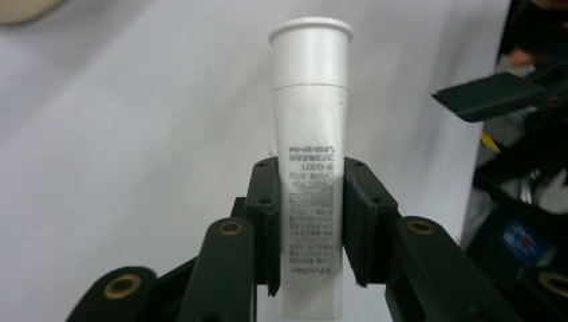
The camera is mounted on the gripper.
> How much farther away does the surface at (413,177) sit than the surface at (193,142), in m? Roughly is fine. Just the number.
0.03
> Does the tube seen at (311,126) appear closer to the camera than the surface at (180,250) in this picture? Write 1 for yes and 0 for no.
1
> Which one is more distant from the lens: the surface at (198,79) or the surface at (445,105)?
surface at (198,79)
> In terms of distance to the camera, which is greater: the surface at (50,173) or the surface at (318,264)?
surface at (50,173)
